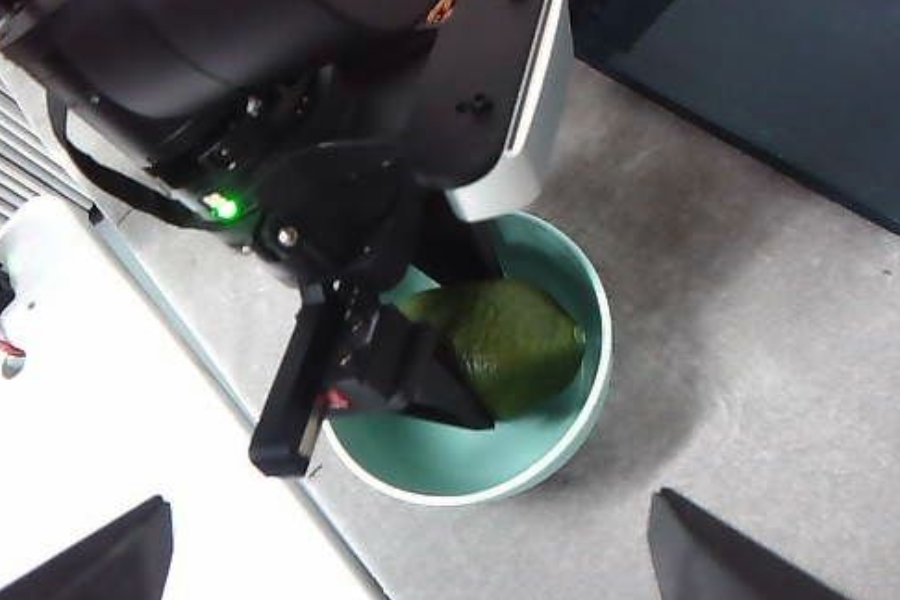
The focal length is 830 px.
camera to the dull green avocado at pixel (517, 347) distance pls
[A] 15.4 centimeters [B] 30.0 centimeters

[B]

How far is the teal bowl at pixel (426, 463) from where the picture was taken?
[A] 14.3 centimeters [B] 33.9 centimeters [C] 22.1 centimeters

[B]

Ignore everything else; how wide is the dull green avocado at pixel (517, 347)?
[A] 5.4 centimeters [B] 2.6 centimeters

[A]

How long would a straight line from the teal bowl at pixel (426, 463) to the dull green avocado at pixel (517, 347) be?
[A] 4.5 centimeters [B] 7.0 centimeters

[B]

